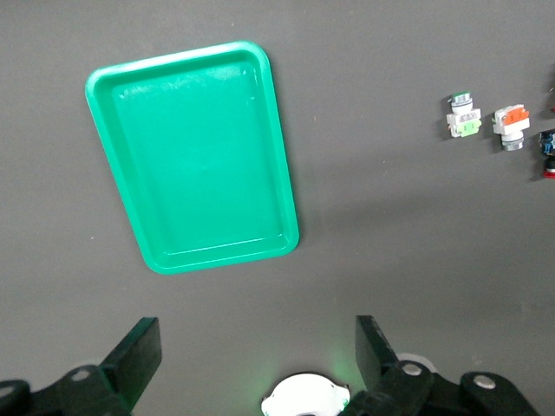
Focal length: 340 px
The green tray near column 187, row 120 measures 0.261 m across.
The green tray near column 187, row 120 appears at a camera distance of 0.512 m.
